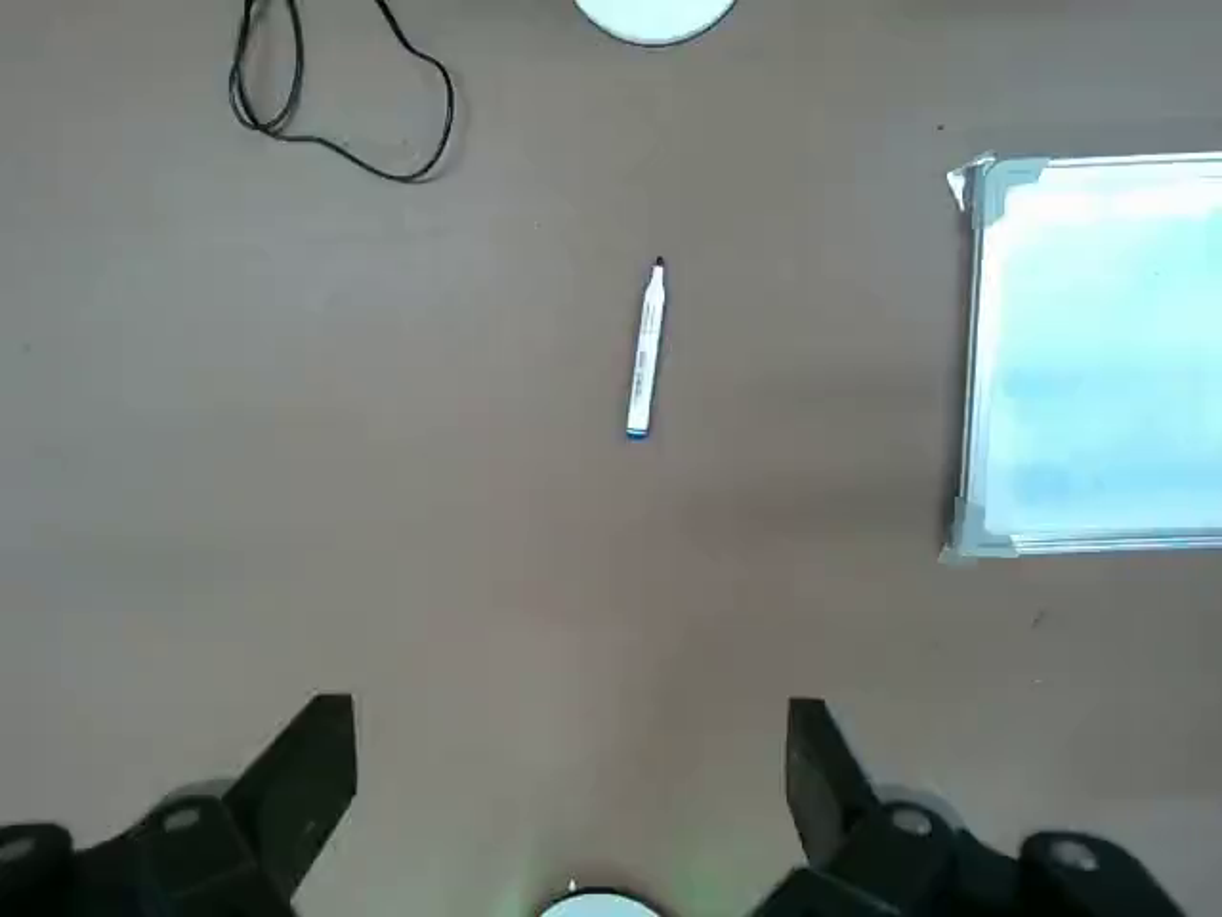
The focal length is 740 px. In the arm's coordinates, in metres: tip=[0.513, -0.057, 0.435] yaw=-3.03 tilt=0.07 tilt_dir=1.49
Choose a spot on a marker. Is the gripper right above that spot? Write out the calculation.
Marker: at (655, 295)
Where the gripper would land: (620, 426)
Gap right in the picture: about 0.027 m
Gap up in the picture: about 0.100 m
Picture right, in the arm's axes = (cos(yaw), sin(yaw)) = (cos(-3.03), sin(-3.03)) = (-0.994, -0.111)
Picture up, in the arm's axes = (-sin(yaw), cos(yaw)) = (0.111, -0.994)
Move = gap right * picture right + gap up * picture up = 0.027 * (-0.994, -0.111) + 0.100 * (0.111, -0.994) = (-0.016, -0.102) m
New position = tip + move = (0.513, -0.057) + (-0.016, -0.102) = (0.497, -0.159) m
Length of the move = sqrt((-0.016)^2 + (-0.102)^2) = 0.103 m
Lined up (within 0.02 m)? 0.103 >= 0.02, so no
